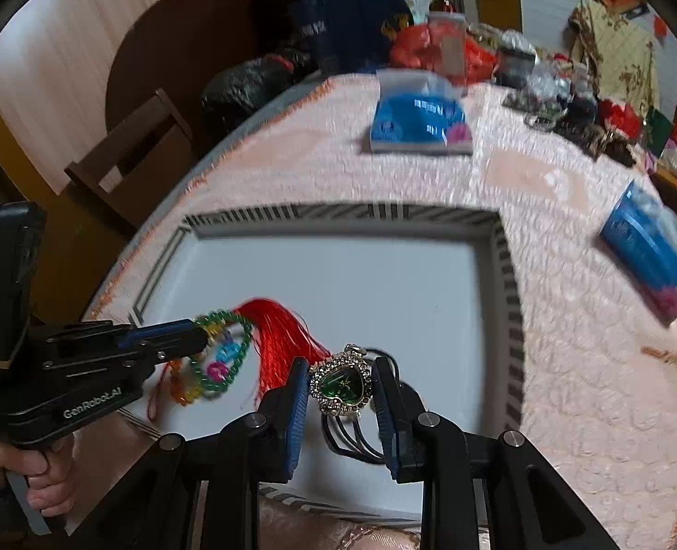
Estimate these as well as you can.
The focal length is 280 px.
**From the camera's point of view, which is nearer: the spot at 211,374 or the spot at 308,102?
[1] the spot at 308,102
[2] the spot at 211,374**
2

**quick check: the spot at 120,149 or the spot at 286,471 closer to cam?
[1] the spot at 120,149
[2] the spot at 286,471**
2

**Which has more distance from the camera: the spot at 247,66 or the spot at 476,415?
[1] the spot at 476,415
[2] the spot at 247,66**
2

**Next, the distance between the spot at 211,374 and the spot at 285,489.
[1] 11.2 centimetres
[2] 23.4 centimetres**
1

